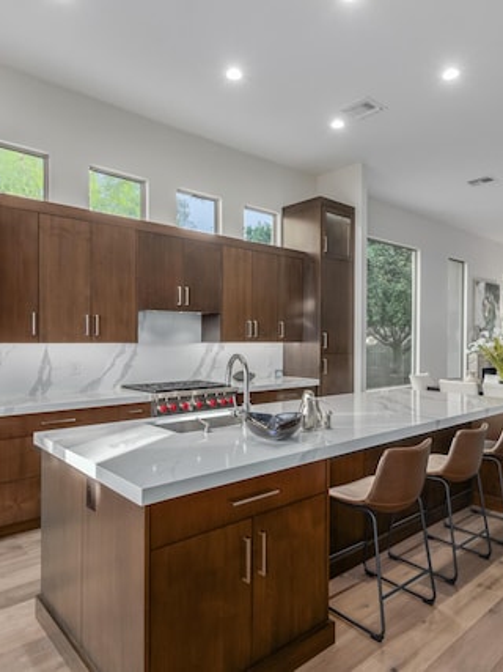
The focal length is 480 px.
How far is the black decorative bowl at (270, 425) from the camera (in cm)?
205.3
